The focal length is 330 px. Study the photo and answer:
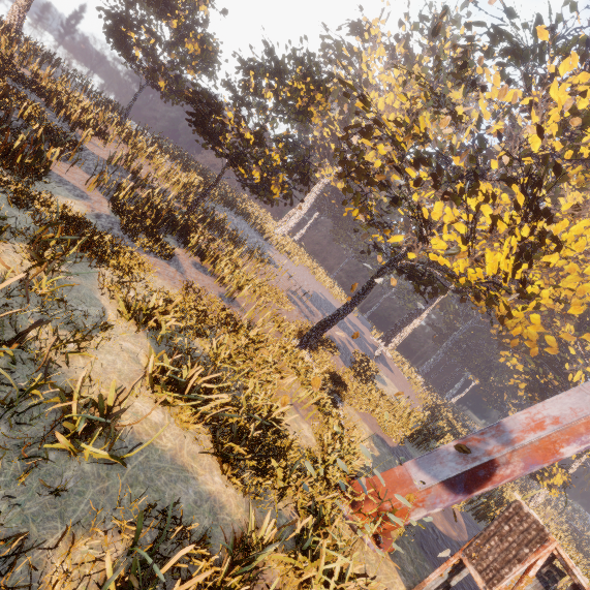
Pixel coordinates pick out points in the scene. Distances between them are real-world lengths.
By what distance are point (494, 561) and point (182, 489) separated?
7820mm

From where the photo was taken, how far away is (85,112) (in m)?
22.3

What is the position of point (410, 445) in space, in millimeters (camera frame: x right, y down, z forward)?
(7046, 9266, 20042)

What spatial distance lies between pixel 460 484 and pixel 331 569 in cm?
525

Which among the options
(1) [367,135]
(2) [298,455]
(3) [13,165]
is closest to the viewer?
(2) [298,455]

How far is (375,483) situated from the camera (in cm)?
1033

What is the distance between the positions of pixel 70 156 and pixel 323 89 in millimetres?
13028

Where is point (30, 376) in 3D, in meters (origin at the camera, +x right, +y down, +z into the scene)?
(-4.51, 1.40, 5.47)

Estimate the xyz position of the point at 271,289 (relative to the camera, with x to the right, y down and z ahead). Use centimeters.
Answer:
(-165, -29, 2253)

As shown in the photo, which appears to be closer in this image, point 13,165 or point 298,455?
point 298,455

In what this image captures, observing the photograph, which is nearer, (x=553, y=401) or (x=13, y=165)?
(x=553, y=401)

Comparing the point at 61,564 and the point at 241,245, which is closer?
the point at 61,564

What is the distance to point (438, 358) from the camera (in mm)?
54360

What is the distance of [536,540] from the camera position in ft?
25.1

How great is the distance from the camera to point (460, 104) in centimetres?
1558

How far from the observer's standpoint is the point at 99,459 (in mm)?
5217

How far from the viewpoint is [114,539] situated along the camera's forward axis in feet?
14.6

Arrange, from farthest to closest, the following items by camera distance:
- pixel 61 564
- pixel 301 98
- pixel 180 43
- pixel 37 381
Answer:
1. pixel 180 43
2. pixel 301 98
3. pixel 37 381
4. pixel 61 564

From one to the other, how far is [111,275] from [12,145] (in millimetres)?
6589

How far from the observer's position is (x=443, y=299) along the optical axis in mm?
64204

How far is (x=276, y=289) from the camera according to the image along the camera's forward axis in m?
22.3

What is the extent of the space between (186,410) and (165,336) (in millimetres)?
2539

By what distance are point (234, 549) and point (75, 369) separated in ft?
14.5
